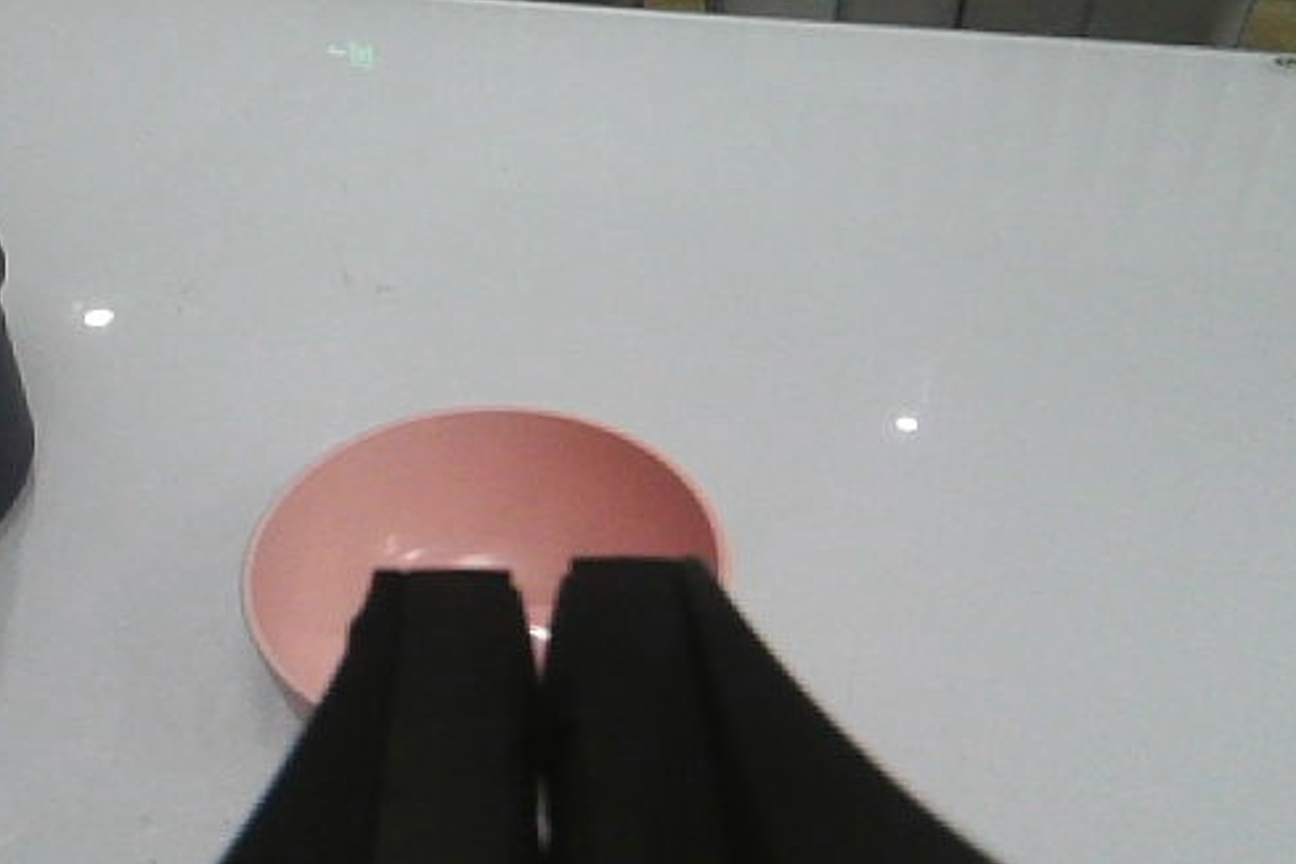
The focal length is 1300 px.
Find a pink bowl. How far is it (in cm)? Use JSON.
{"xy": [478, 488], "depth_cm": 42.1}
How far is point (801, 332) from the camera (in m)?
0.56
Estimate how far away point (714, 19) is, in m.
0.89
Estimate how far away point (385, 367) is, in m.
0.55
